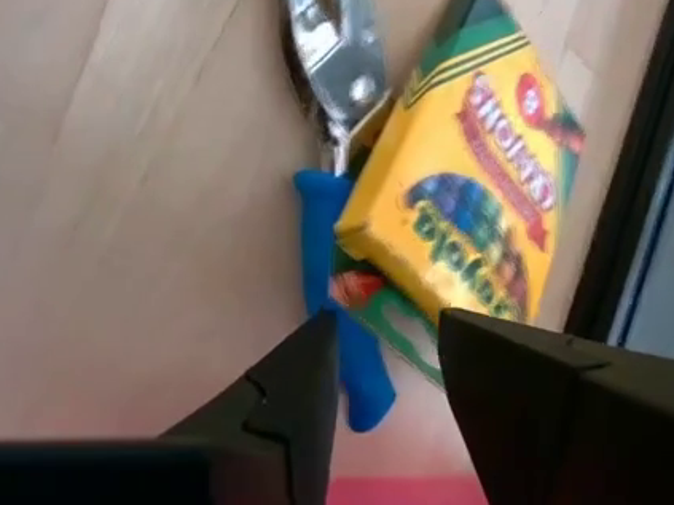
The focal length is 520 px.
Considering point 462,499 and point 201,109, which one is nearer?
point 201,109

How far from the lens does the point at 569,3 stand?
186 millimetres

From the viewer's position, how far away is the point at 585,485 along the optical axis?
5.4 centimetres

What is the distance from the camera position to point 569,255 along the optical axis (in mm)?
208

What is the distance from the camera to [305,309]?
15.1 centimetres

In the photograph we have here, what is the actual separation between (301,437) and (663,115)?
0.721 feet

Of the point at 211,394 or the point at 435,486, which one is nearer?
the point at 211,394

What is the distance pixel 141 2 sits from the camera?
0.116 metres

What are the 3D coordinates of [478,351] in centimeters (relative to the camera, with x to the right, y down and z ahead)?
(2.3, 1.6, 8.4)

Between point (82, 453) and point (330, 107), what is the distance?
0.117 metres

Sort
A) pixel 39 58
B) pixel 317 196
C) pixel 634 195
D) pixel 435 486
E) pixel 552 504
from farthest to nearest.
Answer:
pixel 634 195, pixel 435 486, pixel 317 196, pixel 39 58, pixel 552 504

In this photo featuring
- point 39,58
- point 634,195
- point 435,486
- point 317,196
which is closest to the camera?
point 39,58

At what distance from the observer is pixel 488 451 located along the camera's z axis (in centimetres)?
8.1

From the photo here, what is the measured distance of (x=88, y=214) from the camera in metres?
0.118

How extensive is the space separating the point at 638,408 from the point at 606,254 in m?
0.187

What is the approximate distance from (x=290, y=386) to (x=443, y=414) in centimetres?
13.1

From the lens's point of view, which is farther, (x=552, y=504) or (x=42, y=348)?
(x=42, y=348)

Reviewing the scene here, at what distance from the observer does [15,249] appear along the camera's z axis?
112 millimetres

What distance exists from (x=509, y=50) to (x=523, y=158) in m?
0.033

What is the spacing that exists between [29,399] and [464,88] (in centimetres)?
13.2

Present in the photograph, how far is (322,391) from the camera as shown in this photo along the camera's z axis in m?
0.082

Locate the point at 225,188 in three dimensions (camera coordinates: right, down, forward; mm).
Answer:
(-29, -16, 133)

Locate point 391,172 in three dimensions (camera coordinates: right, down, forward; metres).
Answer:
(0.013, -0.019, 0.122)
